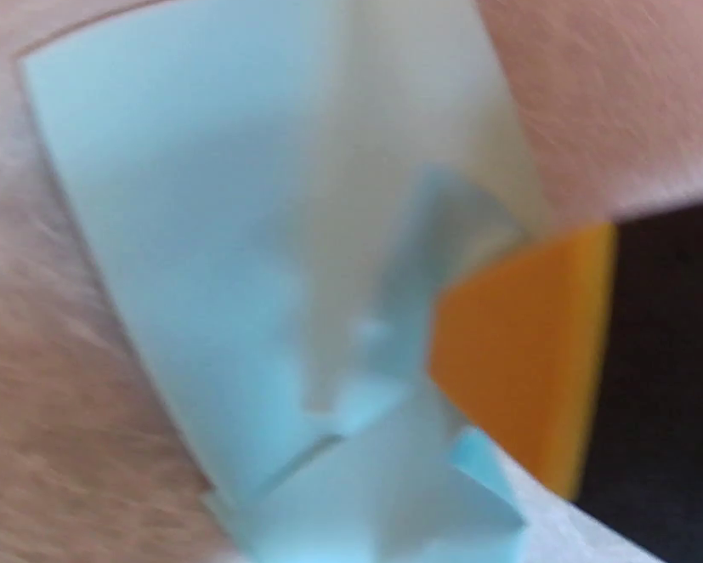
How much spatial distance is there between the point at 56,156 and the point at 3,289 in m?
0.03

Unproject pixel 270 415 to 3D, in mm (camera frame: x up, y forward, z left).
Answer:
(-28, 119, 17)

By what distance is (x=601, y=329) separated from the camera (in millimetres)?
63

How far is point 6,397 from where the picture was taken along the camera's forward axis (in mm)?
96

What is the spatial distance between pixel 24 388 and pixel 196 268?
44 mm

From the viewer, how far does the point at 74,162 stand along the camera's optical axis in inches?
4.14

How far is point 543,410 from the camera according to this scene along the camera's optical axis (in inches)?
2.58

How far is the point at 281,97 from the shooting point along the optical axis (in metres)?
0.12

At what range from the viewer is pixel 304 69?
128mm

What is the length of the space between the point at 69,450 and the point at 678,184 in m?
0.21

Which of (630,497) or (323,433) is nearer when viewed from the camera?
(630,497)

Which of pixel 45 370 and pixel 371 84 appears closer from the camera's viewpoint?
pixel 45 370

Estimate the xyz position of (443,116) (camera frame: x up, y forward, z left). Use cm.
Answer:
(4.4, 14.4, -2.3)

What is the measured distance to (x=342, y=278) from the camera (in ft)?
0.42

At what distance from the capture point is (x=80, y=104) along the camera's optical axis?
10.6 centimetres

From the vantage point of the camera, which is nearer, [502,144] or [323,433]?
[323,433]

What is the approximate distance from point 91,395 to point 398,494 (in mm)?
75

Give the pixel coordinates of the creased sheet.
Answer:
(264, 237)
